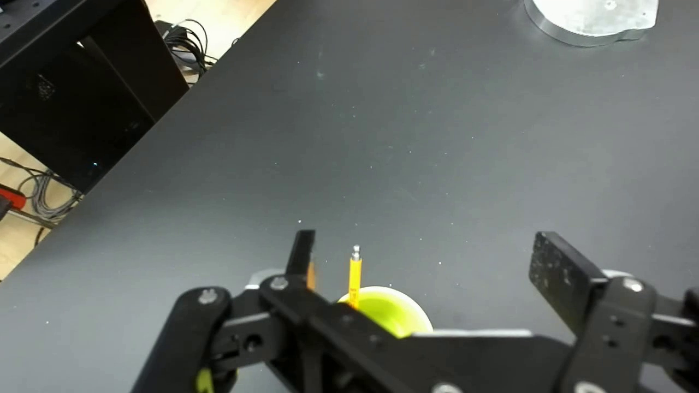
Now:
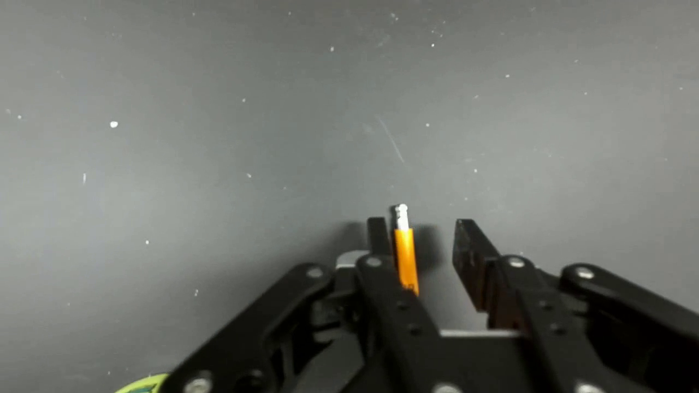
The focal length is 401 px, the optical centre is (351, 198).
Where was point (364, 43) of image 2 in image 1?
[382, 160]
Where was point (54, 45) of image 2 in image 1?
[270, 199]
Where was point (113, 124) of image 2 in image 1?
[299, 221]
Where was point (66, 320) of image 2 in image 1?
hidden
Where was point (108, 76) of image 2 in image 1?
[292, 204]
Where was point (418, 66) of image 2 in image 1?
[407, 161]
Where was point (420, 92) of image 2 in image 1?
[411, 170]
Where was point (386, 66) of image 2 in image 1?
[394, 165]
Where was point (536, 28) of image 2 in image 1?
[450, 130]
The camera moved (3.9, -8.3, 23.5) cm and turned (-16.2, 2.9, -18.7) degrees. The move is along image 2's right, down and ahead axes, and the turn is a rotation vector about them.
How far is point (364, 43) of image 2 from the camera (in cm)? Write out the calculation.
Match in image 1: (382, 160)
Lens distortion: small
With the camera's turn undone = (382, 160) rotated by (16.2, -2.9, 18.7) degrees = (394, 51)
Shift in x = 394 − 364 = 30 px
Pixels from centre = 394 − 351 = 43 px
Depth = (focal length × move right − pixels from centre × move ahead) ÷ shift = (401 × 3.9 − 43 × 23.5) ÷ 30 = (1563.9 − 1010.5) ÷ 30 = 553.4 ÷ 30 = 18.4 cm
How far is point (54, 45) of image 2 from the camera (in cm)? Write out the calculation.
Match in image 1: (270, 199)
Lens distortion: small
With the camera's turn undone = (270, 199) rotated by (16.2, -2.9, 18.7) degrees = (268, 52)
Shift in x = 268 − 54 = 214 px
Pixels from centre = 268 − 351 = -83 px
Depth = (focal length × move right − pixels from centre × move ahead) ÷ shift = (401 × 3.9 − (-83) × 23.5) ÷ 214 = (1563.9 − (-1950.5)) ÷ 214 = 3514.4 ÷ 214 = 16.4 cm
